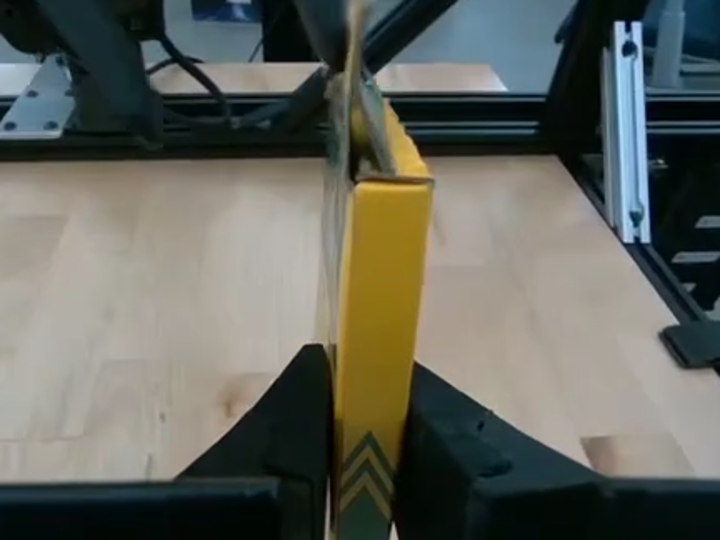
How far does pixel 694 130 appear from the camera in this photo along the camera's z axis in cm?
45.6

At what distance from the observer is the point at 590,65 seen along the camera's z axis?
0.402m

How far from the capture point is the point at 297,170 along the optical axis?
0.405 m

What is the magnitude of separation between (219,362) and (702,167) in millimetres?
423

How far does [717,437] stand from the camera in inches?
10.78

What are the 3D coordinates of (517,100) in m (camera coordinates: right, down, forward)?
(0.129, -0.141, 0.464)

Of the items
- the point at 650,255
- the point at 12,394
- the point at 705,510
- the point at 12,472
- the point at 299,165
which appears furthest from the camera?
the point at 299,165

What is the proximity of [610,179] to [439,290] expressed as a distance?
16.0cm

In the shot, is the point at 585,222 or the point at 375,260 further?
the point at 585,222

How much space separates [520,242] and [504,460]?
12.53 inches

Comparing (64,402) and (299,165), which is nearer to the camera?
(64,402)

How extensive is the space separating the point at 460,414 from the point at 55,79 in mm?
485

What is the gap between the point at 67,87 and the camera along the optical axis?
0.422 m

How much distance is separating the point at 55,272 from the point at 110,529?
0.321 meters

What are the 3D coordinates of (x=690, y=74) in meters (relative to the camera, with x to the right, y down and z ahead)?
(0.830, -0.496, 1.454)

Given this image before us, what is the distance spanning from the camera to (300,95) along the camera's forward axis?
1.292 ft

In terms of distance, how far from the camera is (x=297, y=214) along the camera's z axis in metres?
0.367

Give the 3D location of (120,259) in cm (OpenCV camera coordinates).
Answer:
(-14.8, -0.7, 32.1)

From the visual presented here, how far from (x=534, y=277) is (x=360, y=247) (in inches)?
11.65

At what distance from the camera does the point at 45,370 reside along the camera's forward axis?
0.258 metres

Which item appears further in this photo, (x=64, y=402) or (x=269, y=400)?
(x=64, y=402)

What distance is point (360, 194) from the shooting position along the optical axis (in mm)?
66

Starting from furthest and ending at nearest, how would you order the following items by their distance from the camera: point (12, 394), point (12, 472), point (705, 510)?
point (12, 394) > point (12, 472) > point (705, 510)
